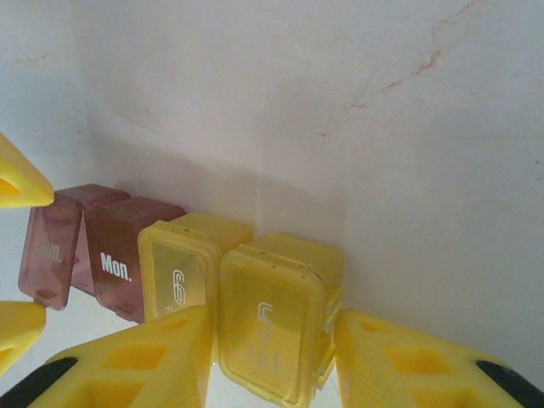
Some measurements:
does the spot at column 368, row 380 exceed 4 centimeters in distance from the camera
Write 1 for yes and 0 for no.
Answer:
1
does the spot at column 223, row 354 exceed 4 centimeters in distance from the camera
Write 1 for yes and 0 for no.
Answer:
1
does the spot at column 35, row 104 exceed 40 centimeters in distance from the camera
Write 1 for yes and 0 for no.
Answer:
0
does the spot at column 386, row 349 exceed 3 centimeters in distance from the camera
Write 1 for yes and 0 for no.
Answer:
1
